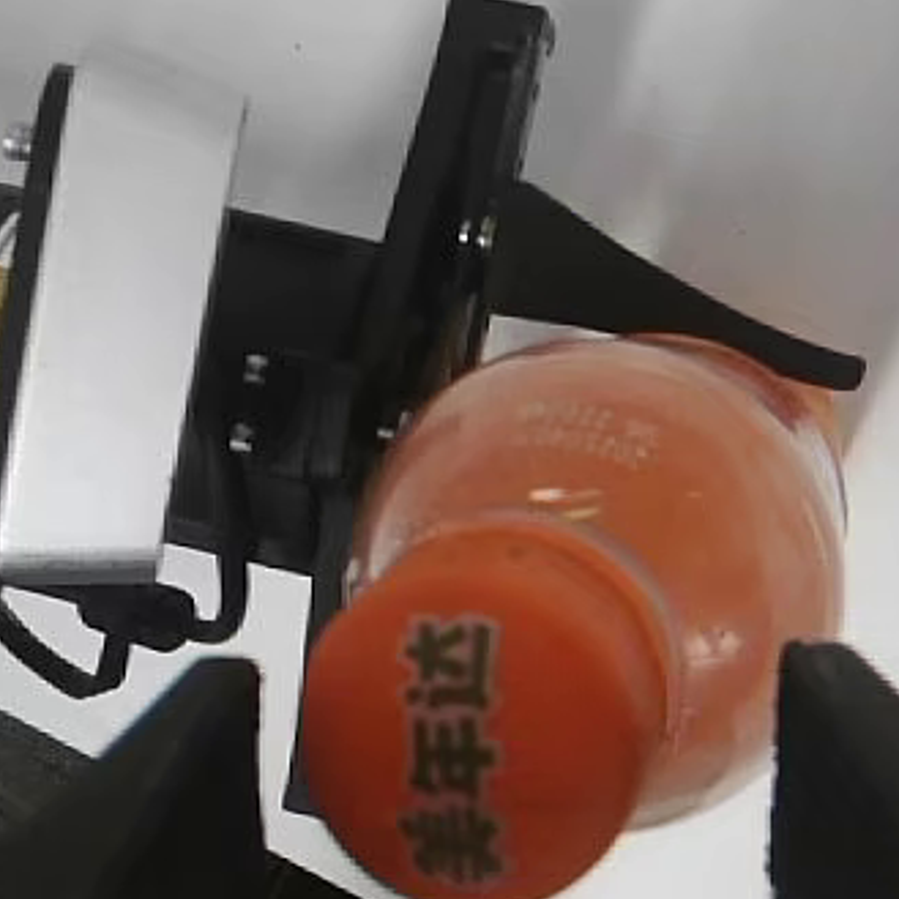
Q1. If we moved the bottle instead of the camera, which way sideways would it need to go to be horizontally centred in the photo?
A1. left

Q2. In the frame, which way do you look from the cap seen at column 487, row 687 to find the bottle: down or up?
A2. up

